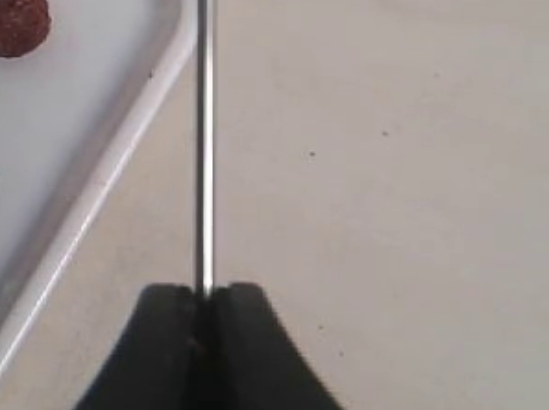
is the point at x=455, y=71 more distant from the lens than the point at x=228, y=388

yep

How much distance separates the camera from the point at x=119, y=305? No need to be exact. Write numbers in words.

two hundred fifty-five millimetres

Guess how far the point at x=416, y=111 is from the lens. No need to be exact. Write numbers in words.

two hundred fifty-five millimetres

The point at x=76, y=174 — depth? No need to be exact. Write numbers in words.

two hundred sixty-four millimetres

